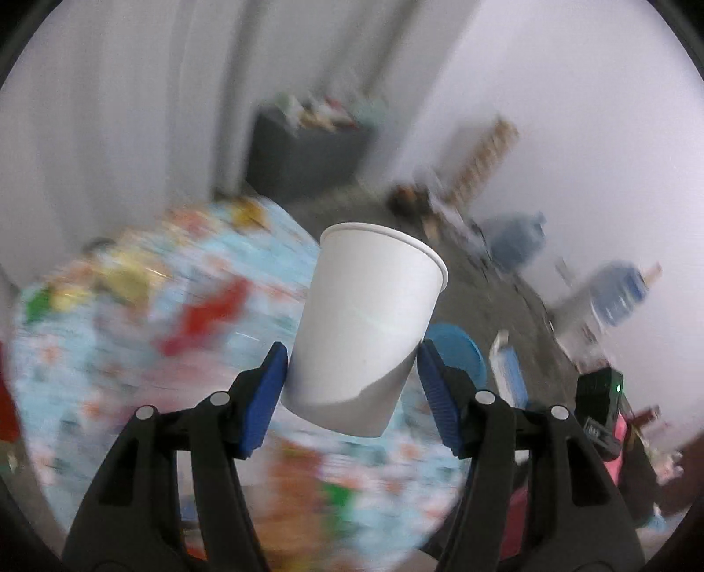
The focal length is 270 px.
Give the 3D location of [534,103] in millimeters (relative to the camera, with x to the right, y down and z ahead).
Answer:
(1133, -1124, 1133)

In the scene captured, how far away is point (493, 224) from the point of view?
1715mm

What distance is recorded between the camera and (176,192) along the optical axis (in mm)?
916

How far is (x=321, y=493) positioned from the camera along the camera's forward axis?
0.225 m

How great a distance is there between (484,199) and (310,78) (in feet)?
4.461

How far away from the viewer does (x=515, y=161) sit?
1412 mm

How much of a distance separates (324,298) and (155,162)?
1.063 metres

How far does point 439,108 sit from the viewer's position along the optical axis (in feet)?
4.115

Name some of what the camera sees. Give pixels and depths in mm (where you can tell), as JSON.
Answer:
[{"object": "paper cup", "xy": [367, 326], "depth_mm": 94}, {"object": "bench", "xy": [109, 351]}]

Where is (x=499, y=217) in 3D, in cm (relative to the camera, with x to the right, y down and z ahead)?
(101.7, -45.7, 166.1)

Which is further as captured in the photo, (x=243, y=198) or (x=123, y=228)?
(x=243, y=198)

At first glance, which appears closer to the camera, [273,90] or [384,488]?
[384,488]

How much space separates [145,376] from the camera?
227 mm

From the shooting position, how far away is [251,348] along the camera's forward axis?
303 millimetres

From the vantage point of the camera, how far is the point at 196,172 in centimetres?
92.3

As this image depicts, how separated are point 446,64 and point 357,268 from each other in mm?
1455

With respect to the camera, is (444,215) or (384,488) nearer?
(384,488)

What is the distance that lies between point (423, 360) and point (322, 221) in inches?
48.30
